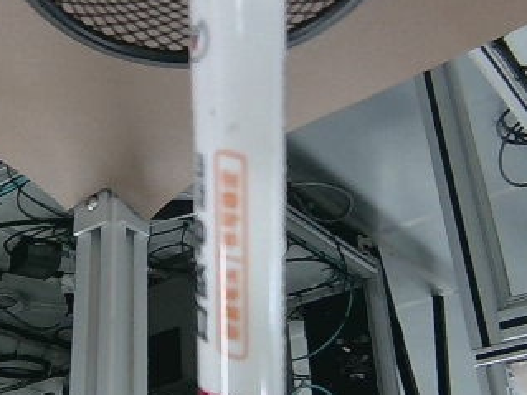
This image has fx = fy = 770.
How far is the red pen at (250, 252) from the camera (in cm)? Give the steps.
Real size ≈ 1.3 cm
Endpoints: (197, 252), (284, 252)
Apparent size = 284 − 197 = 87 px
Distance = focal length × real size ÷ apparent size = 770 × 1.3 ÷ 87 = 11.5 cm
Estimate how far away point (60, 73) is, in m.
0.351
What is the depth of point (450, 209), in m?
0.997
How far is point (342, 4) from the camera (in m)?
0.188
